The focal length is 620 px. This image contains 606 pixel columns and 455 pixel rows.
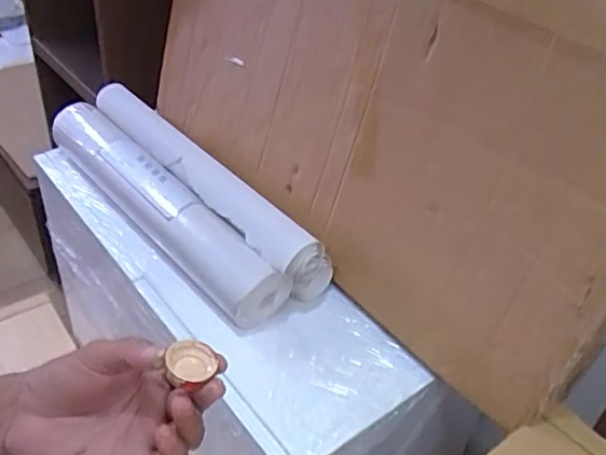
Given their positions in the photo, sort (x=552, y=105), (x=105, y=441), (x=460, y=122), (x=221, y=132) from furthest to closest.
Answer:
(x=221, y=132) > (x=460, y=122) > (x=552, y=105) > (x=105, y=441)

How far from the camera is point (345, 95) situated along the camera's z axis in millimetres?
830

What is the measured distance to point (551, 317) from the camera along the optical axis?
659mm

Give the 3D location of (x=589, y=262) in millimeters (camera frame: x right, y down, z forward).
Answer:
(284, 35, 618)

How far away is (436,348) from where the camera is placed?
0.797 m

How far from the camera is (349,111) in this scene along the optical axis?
83.1cm

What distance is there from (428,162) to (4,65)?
1957 millimetres

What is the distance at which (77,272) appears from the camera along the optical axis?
1141 millimetres

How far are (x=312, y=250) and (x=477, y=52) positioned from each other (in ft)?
1.042

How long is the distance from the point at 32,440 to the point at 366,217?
553 mm

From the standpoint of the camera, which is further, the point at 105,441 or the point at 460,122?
the point at 460,122

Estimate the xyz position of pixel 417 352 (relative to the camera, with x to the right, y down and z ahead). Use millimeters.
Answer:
(151, 163, 816)

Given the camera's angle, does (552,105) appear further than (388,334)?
No

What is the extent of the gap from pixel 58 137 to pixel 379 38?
0.623 meters

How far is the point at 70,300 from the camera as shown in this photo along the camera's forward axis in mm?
1275

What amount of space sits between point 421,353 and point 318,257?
18.3cm

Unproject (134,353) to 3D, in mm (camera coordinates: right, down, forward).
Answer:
(-104, 77, 382)

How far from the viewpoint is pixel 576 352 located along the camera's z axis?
648 millimetres

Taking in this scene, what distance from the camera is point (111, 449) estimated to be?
396mm

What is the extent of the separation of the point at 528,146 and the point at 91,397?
0.498 meters

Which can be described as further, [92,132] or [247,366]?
[92,132]

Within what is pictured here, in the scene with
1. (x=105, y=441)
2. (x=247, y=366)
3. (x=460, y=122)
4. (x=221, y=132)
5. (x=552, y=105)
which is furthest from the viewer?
(x=221, y=132)

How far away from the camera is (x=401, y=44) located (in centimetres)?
74.3
